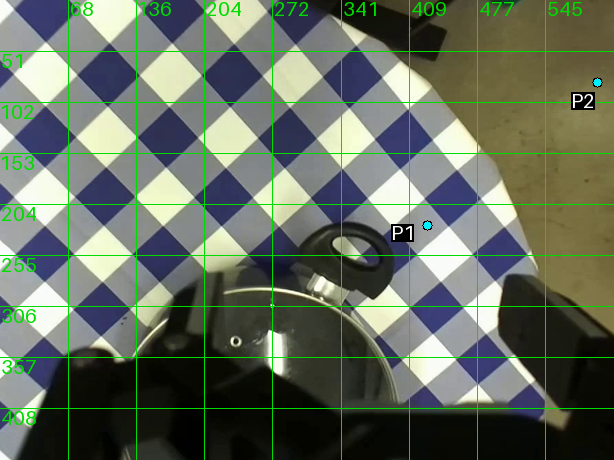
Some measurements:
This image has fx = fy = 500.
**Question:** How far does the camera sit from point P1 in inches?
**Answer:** 21.2

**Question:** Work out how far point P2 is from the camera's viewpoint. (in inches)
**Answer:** 51.0

